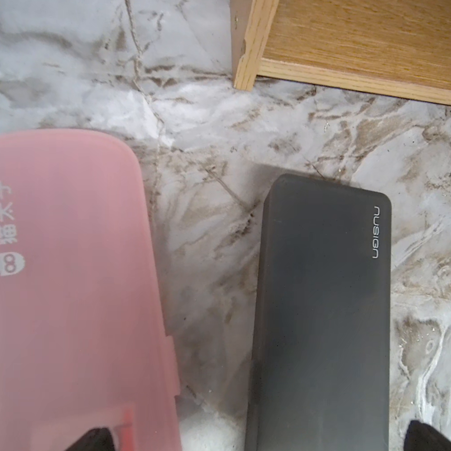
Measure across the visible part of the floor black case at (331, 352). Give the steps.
Physical size ≈ 7.0 cm
Edge pixels: (252, 351), (389, 353)
Apparent size = √((389 − 252)² + (353 − 351)²) = 137 px
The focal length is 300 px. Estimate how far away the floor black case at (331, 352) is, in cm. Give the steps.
Depth = focal length × physical size ÷ apparent size = 300 × 7.0 ÷ 137 = 15.3 cm
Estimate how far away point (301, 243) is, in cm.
15.1
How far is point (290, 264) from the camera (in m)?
0.148
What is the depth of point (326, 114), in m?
0.193
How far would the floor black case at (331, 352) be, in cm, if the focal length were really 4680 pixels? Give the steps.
Depth = focal length × physical size ÷ apparent size = 4680 × 7.0 ÷ 137 = 239.1 cm
